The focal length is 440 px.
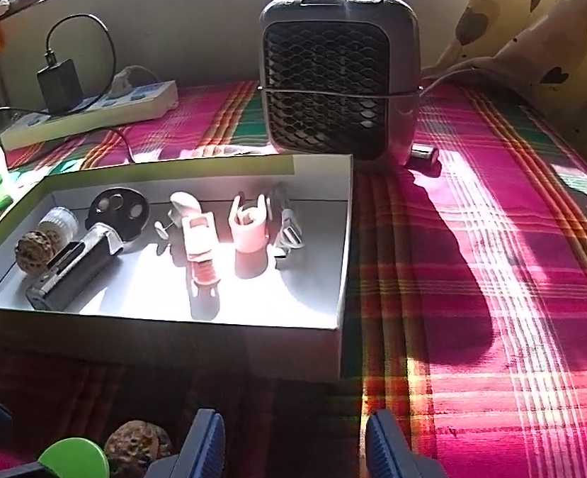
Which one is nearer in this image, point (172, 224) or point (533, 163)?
point (172, 224)

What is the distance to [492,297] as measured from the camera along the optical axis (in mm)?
214

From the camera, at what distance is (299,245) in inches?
9.85

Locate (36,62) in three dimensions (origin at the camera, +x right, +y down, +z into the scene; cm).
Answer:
(-44.2, -32.9, 62.7)

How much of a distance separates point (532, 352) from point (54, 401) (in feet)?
0.777

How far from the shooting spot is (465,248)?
9.86 inches

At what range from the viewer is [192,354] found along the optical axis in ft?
0.590

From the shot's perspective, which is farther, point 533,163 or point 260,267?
point 533,163

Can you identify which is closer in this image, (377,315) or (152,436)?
(152,436)

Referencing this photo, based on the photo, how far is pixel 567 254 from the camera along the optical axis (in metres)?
0.240

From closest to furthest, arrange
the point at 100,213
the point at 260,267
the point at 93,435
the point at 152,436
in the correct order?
the point at 152,436, the point at 93,435, the point at 260,267, the point at 100,213

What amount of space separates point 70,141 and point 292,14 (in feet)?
1.123

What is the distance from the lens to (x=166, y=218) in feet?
0.970

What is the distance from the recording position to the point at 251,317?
0.214 m

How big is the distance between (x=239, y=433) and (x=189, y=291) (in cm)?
9.3

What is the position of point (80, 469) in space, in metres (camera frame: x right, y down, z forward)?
(-0.075, 0.077, 0.123)

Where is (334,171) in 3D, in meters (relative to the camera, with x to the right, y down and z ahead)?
(0.026, -0.044, 0.280)

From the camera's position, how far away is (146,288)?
0.240 m

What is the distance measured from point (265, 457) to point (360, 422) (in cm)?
4.1

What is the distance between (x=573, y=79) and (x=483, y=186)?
1.085 feet

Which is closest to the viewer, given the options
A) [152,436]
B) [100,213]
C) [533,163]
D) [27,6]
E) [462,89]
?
[152,436]

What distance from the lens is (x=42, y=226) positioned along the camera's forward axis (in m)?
0.268

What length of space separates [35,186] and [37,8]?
50.7 cm
